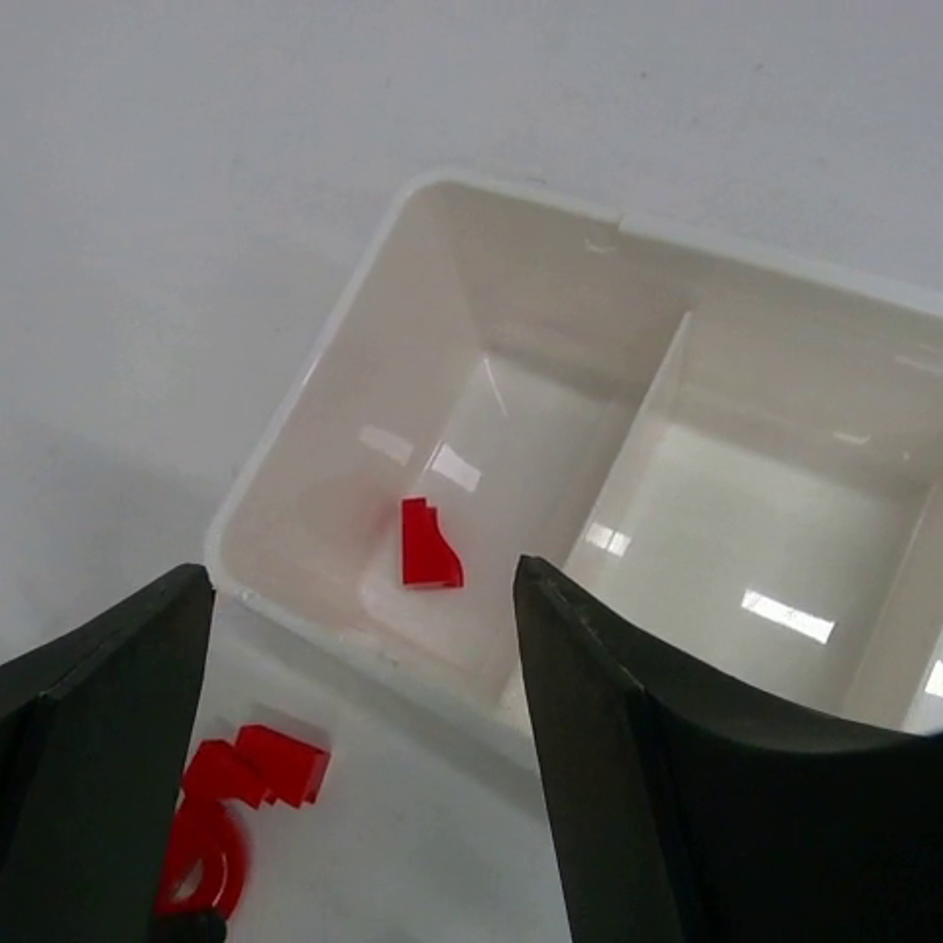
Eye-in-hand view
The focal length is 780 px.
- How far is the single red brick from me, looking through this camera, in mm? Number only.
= 278
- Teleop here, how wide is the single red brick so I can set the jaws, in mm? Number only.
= 18
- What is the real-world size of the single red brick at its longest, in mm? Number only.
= 31
